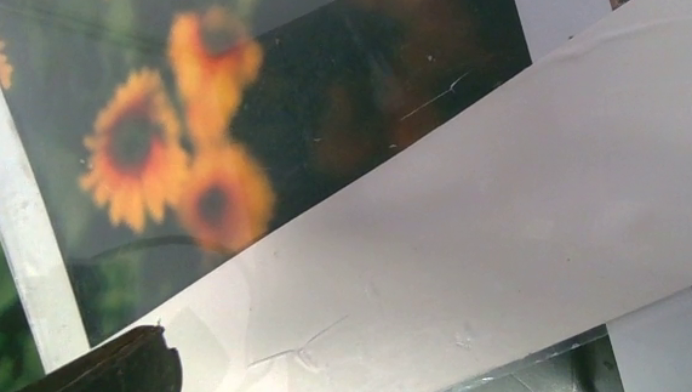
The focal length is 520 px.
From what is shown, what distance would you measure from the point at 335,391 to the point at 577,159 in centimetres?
8.2

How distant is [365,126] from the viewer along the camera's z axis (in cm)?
12.1

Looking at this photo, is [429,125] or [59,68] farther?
[59,68]

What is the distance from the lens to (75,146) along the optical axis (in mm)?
175

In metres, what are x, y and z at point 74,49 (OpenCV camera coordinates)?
(-0.083, -0.046, 0.171)

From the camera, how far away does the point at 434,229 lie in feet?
0.380

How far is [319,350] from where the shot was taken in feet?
0.443

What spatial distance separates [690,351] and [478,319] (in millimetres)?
42

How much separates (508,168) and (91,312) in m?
0.142

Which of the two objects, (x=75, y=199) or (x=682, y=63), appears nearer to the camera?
(x=682, y=63)

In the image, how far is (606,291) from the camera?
0.098m

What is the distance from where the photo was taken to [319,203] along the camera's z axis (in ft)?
0.426

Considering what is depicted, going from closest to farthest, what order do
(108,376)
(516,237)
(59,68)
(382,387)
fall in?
(108,376), (516,237), (382,387), (59,68)

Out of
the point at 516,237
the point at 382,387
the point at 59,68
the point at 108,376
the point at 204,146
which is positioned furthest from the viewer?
the point at 59,68

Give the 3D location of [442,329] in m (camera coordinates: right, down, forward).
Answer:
(0.022, 0.030, 0.117)

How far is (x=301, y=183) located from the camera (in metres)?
0.132

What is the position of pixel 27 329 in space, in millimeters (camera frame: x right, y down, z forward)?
(-109, 46, 198)

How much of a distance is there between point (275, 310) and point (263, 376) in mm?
19

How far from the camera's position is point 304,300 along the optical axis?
5.35 inches

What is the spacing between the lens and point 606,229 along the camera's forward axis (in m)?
0.097

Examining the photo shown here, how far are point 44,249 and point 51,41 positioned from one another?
0.068 metres

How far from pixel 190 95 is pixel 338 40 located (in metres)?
0.048

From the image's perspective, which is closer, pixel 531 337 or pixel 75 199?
pixel 531 337
